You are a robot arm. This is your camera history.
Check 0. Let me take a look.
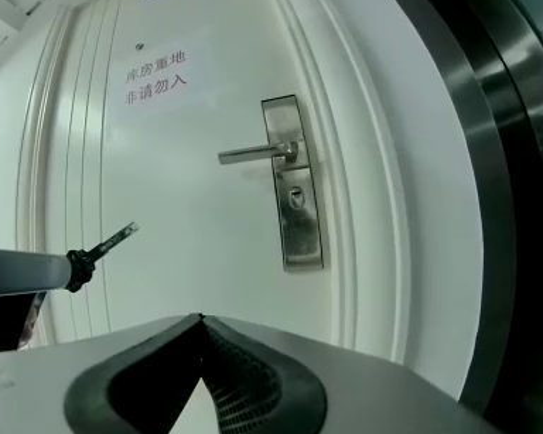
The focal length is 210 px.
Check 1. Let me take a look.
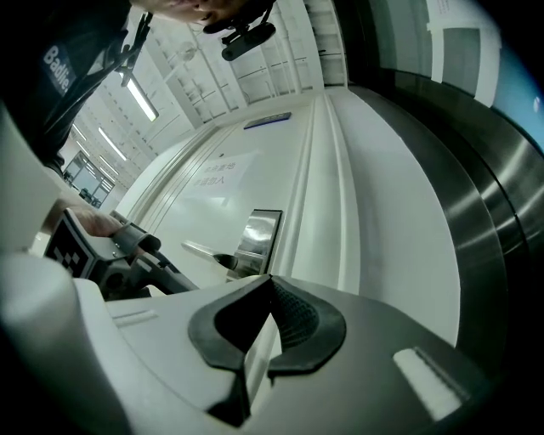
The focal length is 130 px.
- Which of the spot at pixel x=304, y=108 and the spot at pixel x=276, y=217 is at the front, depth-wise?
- The spot at pixel x=276, y=217
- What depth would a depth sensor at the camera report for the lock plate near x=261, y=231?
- 25.5 cm
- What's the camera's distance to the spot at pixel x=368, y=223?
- 16.0 cm
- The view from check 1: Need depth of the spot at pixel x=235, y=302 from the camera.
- 6.5 cm
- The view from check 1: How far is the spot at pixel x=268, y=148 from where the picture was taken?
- 45.6 cm
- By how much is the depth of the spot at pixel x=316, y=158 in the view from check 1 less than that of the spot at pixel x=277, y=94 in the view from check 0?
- 14.2 cm
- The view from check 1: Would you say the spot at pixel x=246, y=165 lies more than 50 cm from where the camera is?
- No
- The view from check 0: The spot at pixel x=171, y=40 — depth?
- 43.2 cm
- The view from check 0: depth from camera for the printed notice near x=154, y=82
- 42.4 cm
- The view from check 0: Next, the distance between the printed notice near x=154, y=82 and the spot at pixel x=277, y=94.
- 31.2 cm
